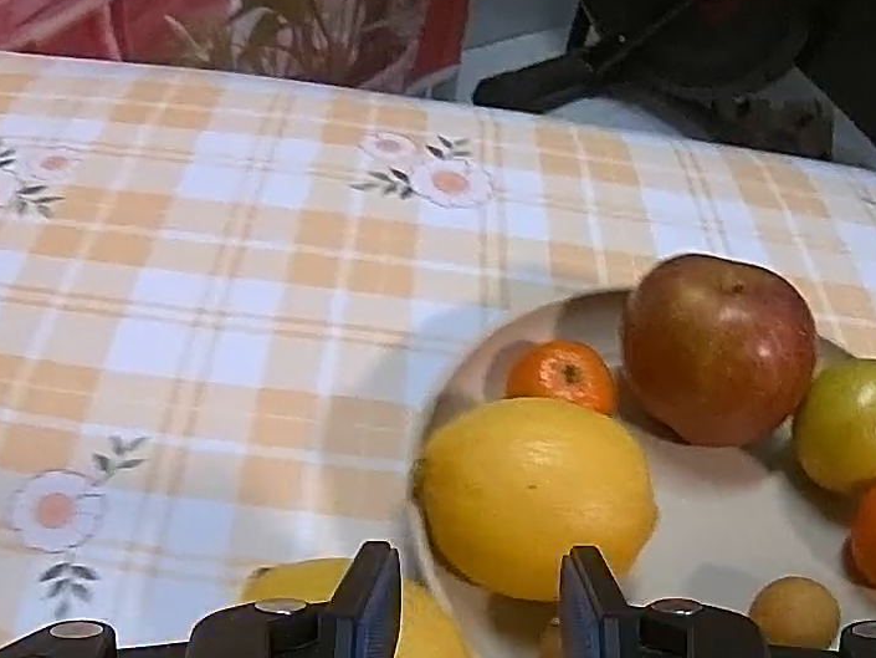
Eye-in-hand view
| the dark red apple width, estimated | 6.5 cm |
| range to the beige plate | 29.4 cm |
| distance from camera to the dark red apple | 28.1 cm |
